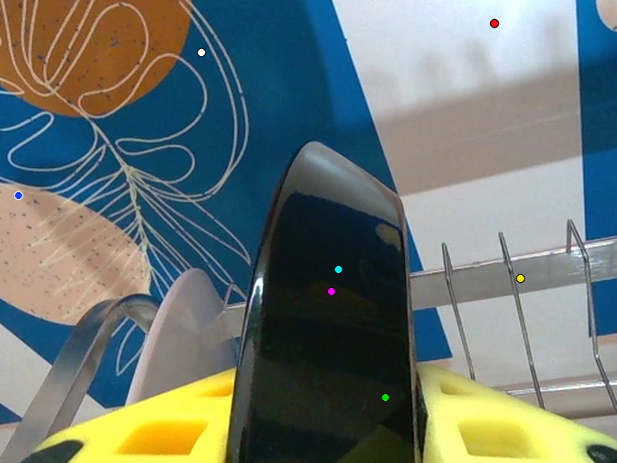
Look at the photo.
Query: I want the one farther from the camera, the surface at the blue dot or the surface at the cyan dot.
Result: the surface at the blue dot
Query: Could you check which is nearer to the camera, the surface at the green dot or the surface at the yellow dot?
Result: the surface at the green dot
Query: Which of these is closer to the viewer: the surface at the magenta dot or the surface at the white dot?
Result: the surface at the magenta dot
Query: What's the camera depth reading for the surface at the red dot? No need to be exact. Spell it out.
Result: twenty-six centimetres
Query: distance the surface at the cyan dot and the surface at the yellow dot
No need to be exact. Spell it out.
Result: twenty centimetres
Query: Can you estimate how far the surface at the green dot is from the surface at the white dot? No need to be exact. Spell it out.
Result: twenty-six centimetres
